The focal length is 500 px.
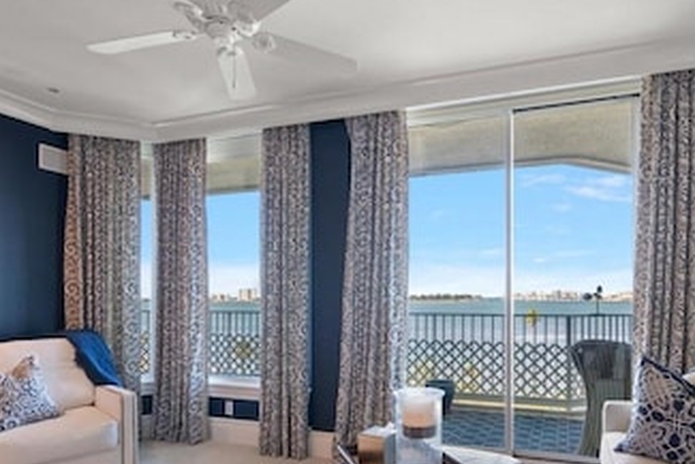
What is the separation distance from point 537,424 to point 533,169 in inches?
88.9

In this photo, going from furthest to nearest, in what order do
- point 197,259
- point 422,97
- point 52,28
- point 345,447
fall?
point 197,259 > point 422,97 > point 52,28 > point 345,447

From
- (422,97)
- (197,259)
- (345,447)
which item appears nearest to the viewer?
(345,447)

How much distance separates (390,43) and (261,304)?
7.09 ft

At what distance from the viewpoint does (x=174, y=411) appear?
4293 millimetres

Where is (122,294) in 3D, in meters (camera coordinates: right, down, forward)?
(-1.88, 0.57, 4.44)

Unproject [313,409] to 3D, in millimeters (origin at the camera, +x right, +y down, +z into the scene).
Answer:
(-255, 1447, 3938)

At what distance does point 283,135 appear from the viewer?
4204mm

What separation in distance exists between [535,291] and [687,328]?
111 centimetres

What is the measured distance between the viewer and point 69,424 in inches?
124

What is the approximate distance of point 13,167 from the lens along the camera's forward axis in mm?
4188

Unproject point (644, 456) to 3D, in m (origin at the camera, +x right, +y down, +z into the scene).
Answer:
(1.39, 1.05, 2.12)

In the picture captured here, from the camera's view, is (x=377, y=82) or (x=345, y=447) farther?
(x=377, y=82)

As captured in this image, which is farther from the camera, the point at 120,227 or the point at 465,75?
the point at 120,227

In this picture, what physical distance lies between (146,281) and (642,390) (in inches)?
163

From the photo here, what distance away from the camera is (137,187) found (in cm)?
462

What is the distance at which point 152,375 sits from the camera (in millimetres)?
4497

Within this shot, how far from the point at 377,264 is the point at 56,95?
2666 mm

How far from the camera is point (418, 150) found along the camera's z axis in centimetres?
407

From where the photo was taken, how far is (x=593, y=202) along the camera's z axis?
3.63m

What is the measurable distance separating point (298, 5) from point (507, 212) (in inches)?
77.1

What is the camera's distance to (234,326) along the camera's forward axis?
5.29 metres

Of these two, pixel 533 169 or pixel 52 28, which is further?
pixel 533 169
